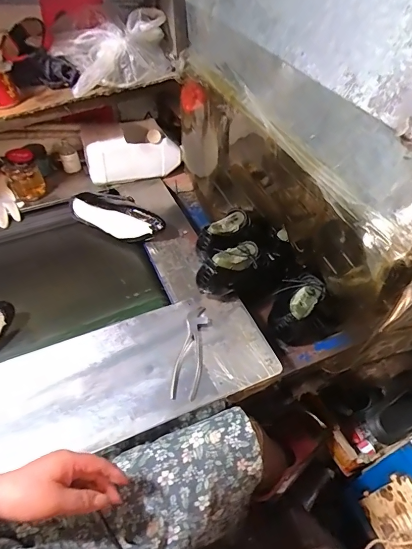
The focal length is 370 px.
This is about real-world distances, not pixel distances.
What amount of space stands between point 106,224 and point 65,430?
497mm

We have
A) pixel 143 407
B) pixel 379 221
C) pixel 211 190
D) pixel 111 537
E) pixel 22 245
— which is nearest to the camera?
pixel 111 537

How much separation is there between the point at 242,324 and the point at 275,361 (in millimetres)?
99

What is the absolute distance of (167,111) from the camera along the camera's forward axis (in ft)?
3.694

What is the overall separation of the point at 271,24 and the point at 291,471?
96.0 centimetres

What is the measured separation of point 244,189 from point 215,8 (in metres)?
0.415

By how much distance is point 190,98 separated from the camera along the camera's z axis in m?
0.896

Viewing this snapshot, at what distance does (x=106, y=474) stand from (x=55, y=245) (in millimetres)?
632

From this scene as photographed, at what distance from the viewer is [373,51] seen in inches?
17.39

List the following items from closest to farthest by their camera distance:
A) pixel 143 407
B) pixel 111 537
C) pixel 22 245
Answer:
1. pixel 111 537
2. pixel 143 407
3. pixel 22 245

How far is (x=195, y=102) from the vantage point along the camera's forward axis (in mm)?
928

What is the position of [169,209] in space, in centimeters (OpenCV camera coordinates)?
(-11.4, -20.4, 115.2)

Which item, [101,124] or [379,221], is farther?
[101,124]

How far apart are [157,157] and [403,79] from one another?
2.354ft

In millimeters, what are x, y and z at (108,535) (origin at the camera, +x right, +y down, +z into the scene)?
(-121, 324, 459)

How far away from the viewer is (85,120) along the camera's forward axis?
1056mm

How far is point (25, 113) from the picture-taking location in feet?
2.523

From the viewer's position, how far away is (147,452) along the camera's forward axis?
53.8 centimetres

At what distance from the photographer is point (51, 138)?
3.410 feet

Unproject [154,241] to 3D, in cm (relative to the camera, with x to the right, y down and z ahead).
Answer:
(-12.6, -8.0, 90.5)

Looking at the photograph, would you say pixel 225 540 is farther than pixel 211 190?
No

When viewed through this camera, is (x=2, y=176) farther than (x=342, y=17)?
Yes

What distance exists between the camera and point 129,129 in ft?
3.496
